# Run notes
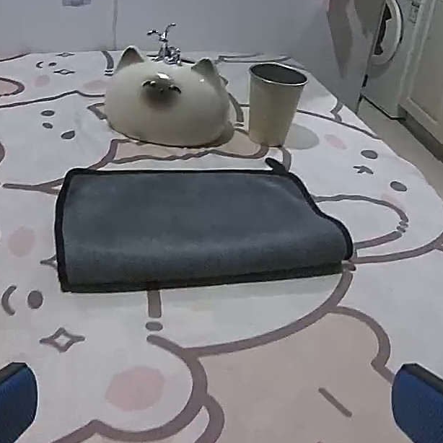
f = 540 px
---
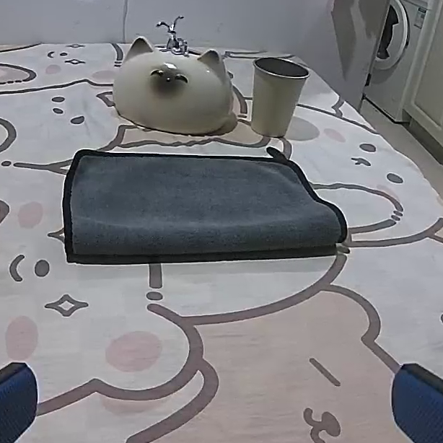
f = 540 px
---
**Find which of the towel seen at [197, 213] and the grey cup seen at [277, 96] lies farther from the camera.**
The grey cup

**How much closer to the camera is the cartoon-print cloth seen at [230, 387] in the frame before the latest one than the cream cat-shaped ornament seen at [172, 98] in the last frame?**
0.302 m

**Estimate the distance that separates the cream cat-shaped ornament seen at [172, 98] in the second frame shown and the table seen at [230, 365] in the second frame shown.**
0.423 m

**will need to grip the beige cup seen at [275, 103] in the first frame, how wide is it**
0.068 m

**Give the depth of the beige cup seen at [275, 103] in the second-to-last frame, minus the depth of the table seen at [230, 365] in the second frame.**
0.284 m

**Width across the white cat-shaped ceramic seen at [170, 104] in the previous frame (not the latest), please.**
0.129 m

